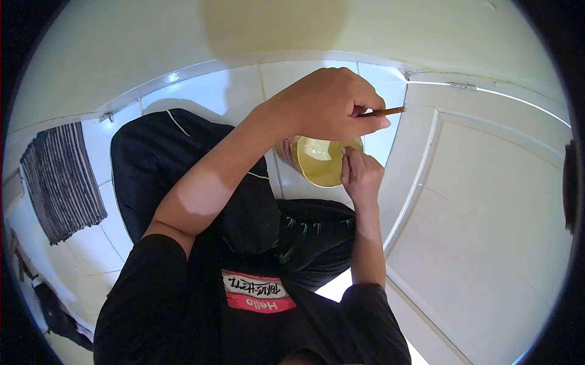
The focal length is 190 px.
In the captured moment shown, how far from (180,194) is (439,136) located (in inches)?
26.53

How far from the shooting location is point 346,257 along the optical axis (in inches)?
18.80

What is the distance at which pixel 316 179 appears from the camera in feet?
1.565

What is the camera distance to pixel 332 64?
1.418ft

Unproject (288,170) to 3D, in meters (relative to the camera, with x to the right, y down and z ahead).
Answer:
(-0.006, -0.045, 0.506)

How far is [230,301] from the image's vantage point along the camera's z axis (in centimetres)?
22.0

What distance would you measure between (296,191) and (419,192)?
0.396 m

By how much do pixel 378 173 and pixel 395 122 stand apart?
41.1cm

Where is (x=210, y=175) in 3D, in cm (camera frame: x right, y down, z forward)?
(-9.5, -1.4, 21.1)

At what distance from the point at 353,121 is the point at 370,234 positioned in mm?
278

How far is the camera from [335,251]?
0.467 meters

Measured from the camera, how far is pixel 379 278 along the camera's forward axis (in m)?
0.377

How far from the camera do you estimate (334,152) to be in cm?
47.4

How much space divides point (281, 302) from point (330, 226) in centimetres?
24.1

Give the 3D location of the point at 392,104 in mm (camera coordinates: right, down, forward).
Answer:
(368, -296, 555)

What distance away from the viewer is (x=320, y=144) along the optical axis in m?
0.461

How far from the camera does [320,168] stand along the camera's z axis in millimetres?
473

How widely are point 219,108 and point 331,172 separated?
0.321 metres
